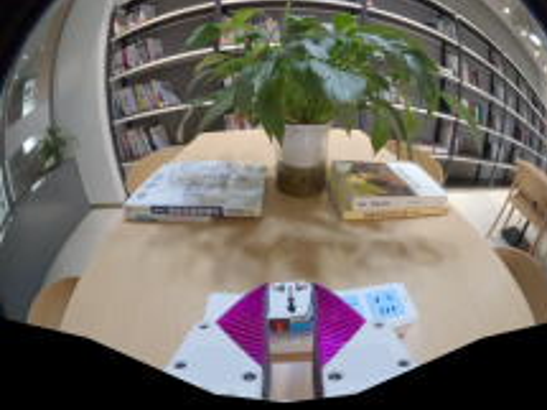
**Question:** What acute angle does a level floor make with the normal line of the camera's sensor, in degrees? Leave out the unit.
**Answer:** 33

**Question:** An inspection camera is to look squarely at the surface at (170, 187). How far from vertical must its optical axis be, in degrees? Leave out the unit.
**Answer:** 1

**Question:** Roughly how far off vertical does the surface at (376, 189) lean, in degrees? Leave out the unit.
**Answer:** 89

